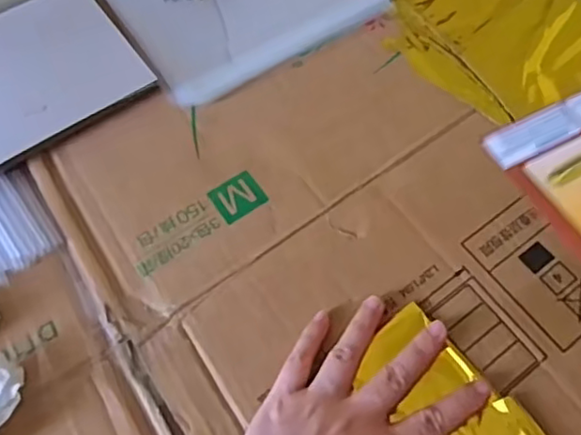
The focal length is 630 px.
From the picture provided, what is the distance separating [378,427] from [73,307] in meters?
0.213

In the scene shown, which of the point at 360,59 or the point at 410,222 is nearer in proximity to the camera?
the point at 410,222

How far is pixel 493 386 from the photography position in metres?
0.373

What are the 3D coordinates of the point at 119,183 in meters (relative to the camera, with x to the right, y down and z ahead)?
(-0.123, -0.028, 0.480)

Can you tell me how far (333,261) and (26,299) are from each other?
0.666ft

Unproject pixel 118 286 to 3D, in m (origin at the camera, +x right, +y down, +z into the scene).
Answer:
(-0.110, 0.042, 0.439)

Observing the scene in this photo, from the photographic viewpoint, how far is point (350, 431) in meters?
0.349

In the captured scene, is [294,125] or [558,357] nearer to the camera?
[558,357]

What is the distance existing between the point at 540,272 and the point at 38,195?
357 millimetres

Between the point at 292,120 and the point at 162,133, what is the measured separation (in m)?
0.101

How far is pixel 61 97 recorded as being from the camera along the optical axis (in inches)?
20.15

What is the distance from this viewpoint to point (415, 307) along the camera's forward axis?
1.291ft

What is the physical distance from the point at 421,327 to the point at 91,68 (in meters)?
0.335

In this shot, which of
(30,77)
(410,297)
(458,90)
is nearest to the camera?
(410,297)

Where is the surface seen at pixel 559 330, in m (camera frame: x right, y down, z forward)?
(0.164, 0.067, 0.380)

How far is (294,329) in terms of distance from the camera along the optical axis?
400mm

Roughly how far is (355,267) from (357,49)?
0.661 feet

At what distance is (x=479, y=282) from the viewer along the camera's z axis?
40.2cm

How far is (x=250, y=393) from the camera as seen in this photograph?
39.0 centimetres

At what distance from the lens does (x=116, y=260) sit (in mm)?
448

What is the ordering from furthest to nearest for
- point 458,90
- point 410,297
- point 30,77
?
point 30,77 > point 458,90 > point 410,297

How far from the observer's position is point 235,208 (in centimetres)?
45.4

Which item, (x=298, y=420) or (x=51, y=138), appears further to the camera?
(x=51, y=138)
